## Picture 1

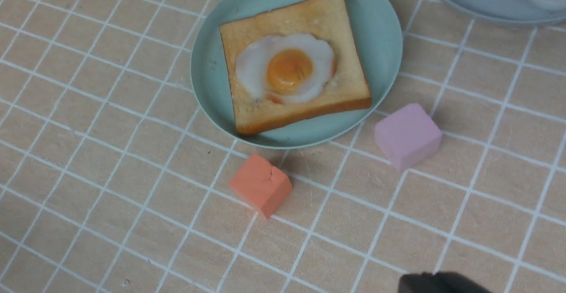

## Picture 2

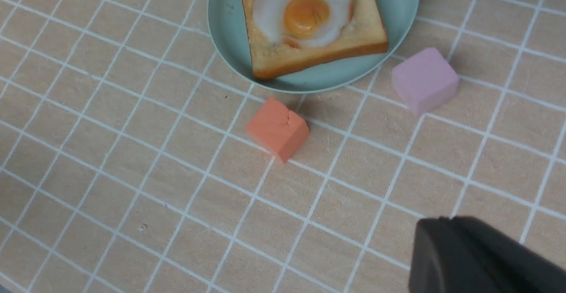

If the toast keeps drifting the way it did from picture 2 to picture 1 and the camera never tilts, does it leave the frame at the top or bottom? bottom
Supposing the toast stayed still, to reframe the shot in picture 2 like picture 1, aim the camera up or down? up
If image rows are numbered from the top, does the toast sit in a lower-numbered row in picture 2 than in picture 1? yes
